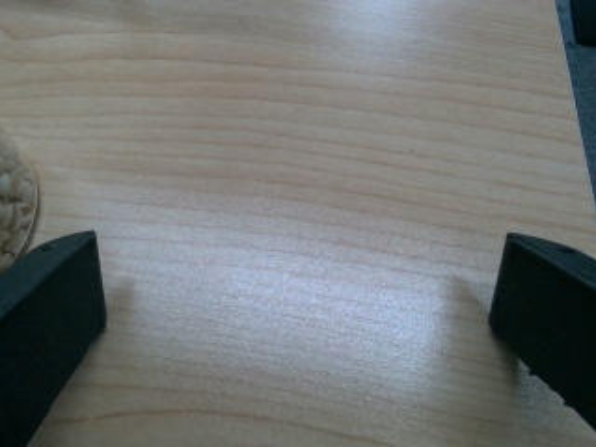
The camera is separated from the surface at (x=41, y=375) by 6.1 cm.
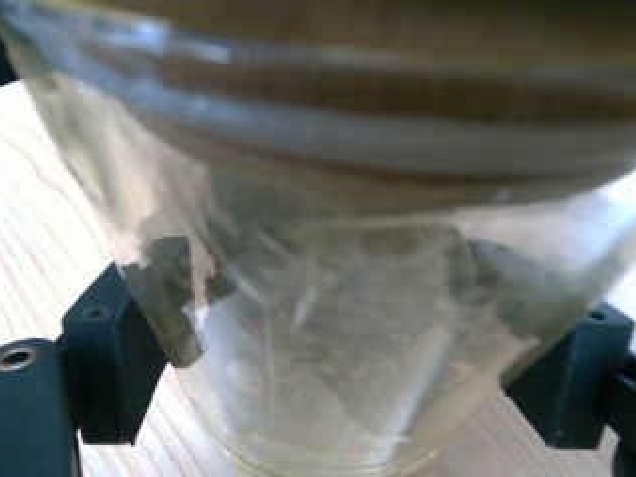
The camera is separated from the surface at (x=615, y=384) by 7.5 cm.
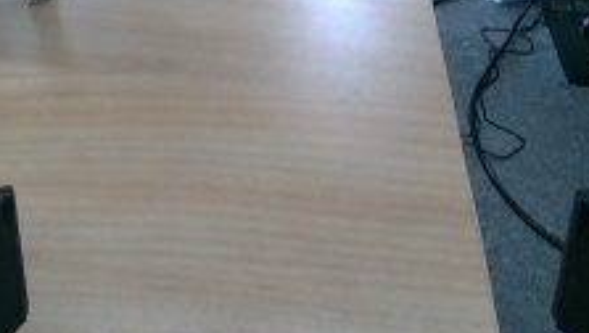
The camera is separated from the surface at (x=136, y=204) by 17.6 cm.
